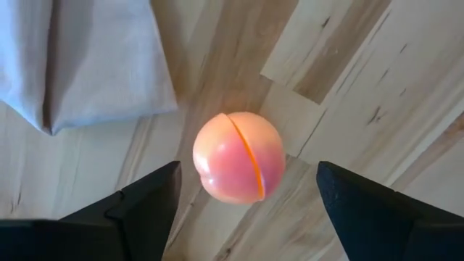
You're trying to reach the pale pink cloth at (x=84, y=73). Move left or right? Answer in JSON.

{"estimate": "left"}

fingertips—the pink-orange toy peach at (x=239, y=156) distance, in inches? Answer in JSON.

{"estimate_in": 0.6}

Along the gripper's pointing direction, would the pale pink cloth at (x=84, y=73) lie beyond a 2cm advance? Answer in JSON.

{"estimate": true}

